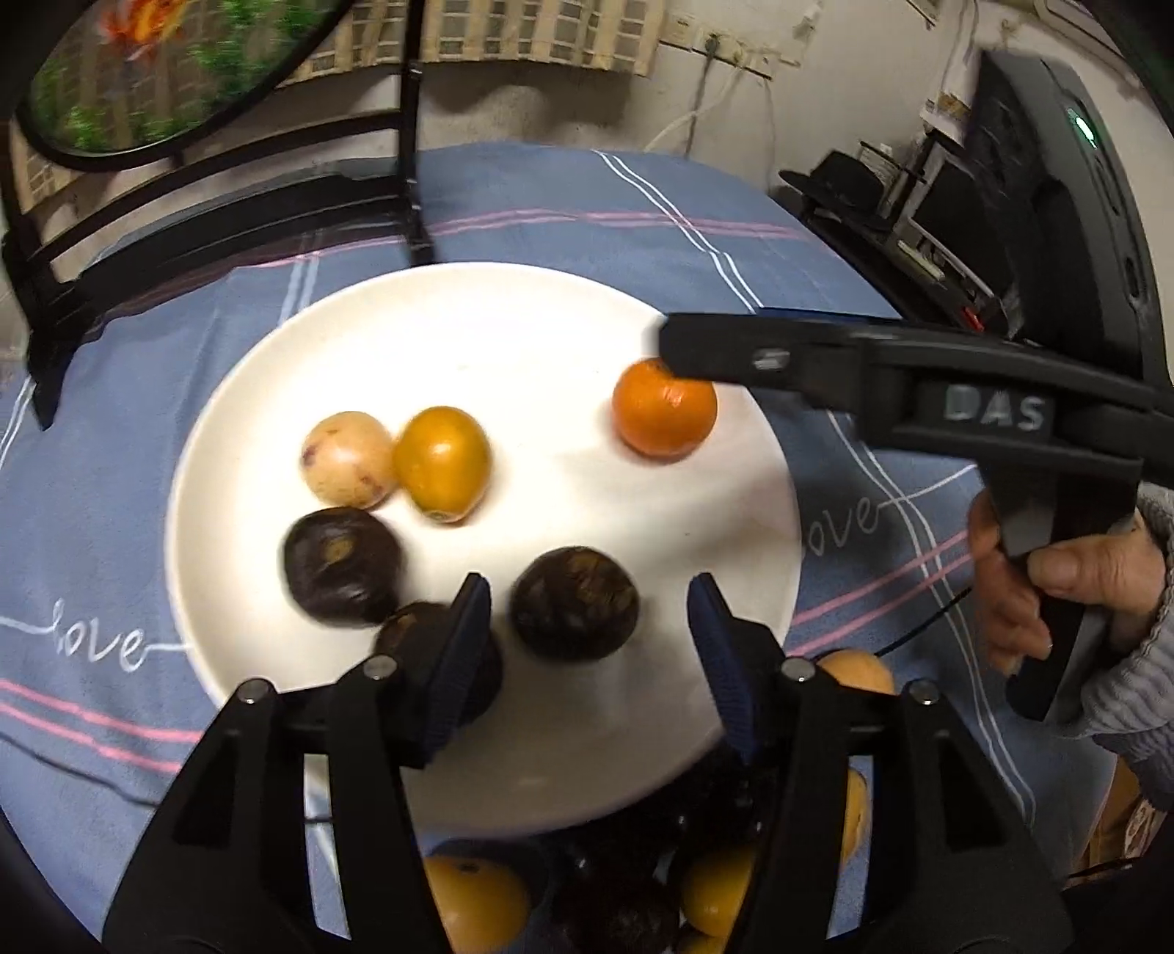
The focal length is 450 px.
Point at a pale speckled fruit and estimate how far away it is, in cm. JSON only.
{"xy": [348, 459], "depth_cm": 14.7}
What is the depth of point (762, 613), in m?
0.148
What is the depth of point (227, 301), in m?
0.224
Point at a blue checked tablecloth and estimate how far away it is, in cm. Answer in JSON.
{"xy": [558, 191], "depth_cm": 34.9}
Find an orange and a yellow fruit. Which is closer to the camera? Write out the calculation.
Orange: pixel (663, 410), depth: about 17.7 cm
Yellow fruit: pixel (440, 463), depth: about 14.9 cm
Depths: 14.9 < 17.7
Answer: yellow fruit
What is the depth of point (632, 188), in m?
0.374
